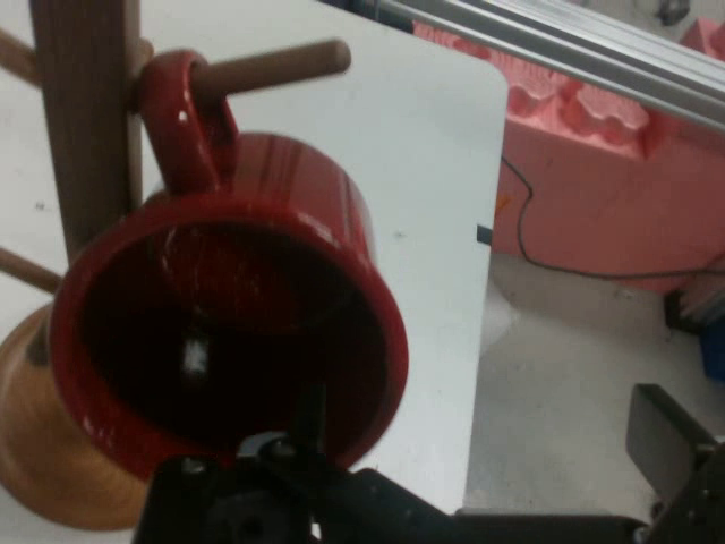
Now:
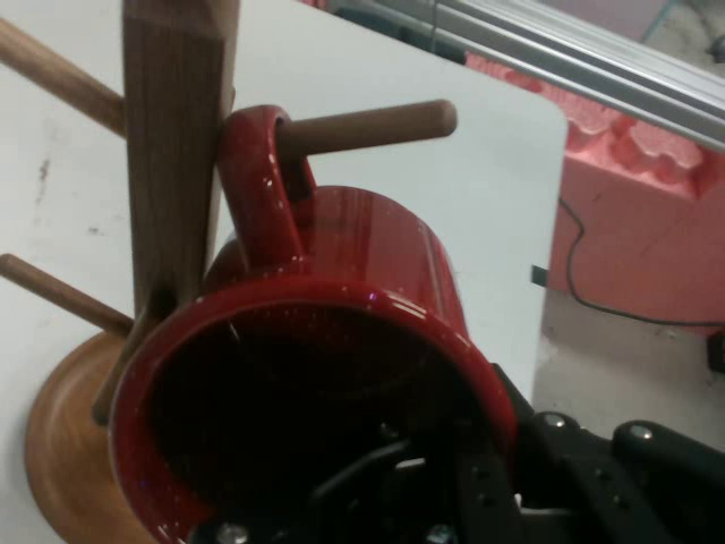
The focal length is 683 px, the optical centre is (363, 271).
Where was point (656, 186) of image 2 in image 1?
[605, 148]
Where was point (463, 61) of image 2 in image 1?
[411, 30]
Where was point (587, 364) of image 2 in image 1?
[547, 326]
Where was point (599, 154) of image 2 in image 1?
[549, 119]
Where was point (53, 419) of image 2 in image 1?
[6, 391]
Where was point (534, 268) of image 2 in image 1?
[479, 227]
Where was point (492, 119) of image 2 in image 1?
[435, 84]
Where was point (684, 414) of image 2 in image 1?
[642, 369]
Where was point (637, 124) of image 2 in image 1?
[583, 87]
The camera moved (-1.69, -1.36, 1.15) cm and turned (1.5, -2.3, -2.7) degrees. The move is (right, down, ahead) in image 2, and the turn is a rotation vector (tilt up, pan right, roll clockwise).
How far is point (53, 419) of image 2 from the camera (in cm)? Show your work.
Same point in image 1: (6, 391)
Lens distortion: small
Corrected for the turn = (6, 391) rotated by (-1.5, 2.3, 2.7) degrees = (33, 391)
Shift in y = 391 - 419 = -28 px
Pixels from centre = 391 - 271 = 120 px
Depth = (focal length * move down - pixels from centre * move ahead) / shift = (683 * (-1.36) - 120 * 1.15) / (-28) = (-928.88 - 138) / (-28) = -1066.88 / (-28) = 38.1 cm
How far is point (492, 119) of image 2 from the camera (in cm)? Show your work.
Same point in image 1: (435, 84)
Lens distortion: small
Corrected for the turn = (435, 84) rotated by (-1.5, 2.3, 2.7) degrees = (471, 106)
Shift in x = 471 - 492 = -21 px
Pixels from centre = 471 - 363 = 108 px
Depth = (focal length * move right - pixels from centre * move ahead) / shift = (683 * (-1.69) - 108 * 1.15) / (-21) = (-1154.27 - 124.2) / (-21) = -1278.47 / (-21) = 60.9 cm
